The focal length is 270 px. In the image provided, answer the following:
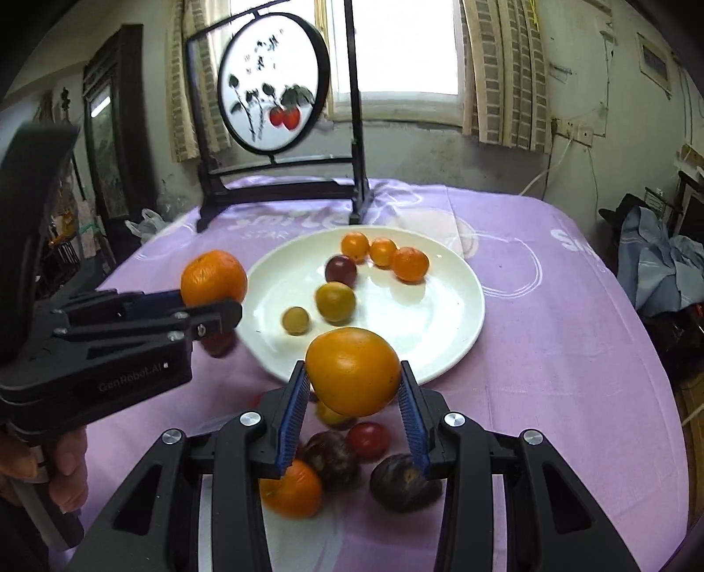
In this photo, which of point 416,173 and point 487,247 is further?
point 416,173

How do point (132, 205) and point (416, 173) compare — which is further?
point (132, 205)

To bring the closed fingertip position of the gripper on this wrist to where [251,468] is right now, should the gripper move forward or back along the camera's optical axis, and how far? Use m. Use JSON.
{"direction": "back", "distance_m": 0.072}

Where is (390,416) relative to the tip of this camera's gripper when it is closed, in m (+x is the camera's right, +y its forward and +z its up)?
(0.028, 0.070, -0.055)

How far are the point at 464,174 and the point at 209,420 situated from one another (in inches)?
44.24

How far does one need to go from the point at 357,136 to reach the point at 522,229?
32.3 centimetres

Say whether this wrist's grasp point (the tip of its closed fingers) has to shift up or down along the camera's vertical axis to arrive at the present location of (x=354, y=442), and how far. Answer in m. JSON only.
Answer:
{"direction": "down", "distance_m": 0.058}

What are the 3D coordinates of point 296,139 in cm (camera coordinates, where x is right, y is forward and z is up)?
(-9.7, 39.8, 27.4)

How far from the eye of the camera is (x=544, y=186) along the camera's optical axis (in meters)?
0.83

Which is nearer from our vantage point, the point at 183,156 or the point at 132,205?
the point at 183,156

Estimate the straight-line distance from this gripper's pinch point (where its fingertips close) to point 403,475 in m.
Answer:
0.08

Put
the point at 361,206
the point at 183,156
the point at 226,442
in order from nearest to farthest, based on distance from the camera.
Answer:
the point at 226,442 → the point at 361,206 → the point at 183,156

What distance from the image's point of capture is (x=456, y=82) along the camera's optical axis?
2.481 feet

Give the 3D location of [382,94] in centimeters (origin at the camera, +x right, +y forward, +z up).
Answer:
(11.5, 83.8, 80.7)

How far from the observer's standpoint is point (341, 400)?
0.324 feet

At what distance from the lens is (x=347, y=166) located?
3.422 ft

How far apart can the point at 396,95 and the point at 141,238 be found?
51.33 inches

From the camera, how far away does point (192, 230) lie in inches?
20.04

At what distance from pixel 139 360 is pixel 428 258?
1.033ft

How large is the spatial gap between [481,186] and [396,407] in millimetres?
1051

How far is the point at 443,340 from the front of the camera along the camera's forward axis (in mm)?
242

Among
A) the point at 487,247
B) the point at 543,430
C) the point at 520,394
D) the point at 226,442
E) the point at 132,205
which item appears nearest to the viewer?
the point at 226,442

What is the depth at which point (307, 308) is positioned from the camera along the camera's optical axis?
11.51 inches

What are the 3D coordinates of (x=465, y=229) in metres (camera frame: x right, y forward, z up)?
(0.179, 0.397, 0.112)

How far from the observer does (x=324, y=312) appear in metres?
0.26

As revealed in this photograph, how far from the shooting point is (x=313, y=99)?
1.101 feet

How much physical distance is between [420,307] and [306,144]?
1017 millimetres
